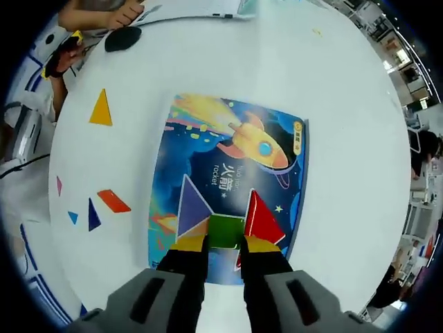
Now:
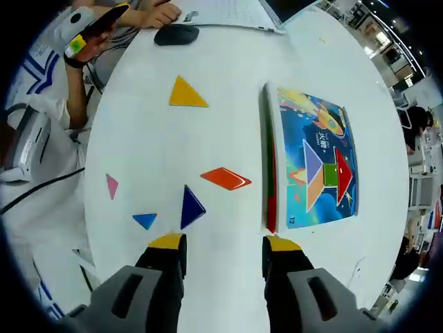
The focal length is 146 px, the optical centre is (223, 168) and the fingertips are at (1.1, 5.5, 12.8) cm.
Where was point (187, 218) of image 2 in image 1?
[91, 225]
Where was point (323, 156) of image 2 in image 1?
[220, 202]
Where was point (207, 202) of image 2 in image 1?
[101, 217]
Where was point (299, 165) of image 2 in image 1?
[169, 209]
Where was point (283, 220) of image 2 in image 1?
[145, 261]
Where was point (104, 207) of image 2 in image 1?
[56, 201]
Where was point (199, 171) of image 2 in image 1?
[96, 188]
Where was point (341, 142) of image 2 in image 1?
[276, 181]
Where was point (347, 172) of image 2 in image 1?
[273, 230]
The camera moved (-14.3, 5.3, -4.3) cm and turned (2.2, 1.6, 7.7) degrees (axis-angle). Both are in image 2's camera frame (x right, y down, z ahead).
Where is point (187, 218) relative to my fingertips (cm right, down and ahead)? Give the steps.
Match in image 1: (91, 225)
Lens distortion: too large to triangulate
Depth ≈ 17.2 cm
Right of the camera ≈ -4.6 cm
Down from the camera ≈ 6.4 cm
From the fingertips = (right, down, depth) - fingertips = (-4.6, 6.4, 17.2) - (1.1, 5.5, 12.8) = (-5.7, 0.9, 4.4) cm
Between the fingers? no
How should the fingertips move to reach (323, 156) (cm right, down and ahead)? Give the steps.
Match in image 1: (220, 202)
Lens distortion: too large to triangulate
Depth ≈ 17.1 cm
Right of the camera ≈ 14.1 cm
Down from the camera ≈ -1.6 cm
From the fingertips = (right, down, depth) - fingertips = (14.1, -1.6, 17.1) - (1.1, 5.5, 12.8) = (13.0, -7.1, 4.3) cm
Between the fingers? no
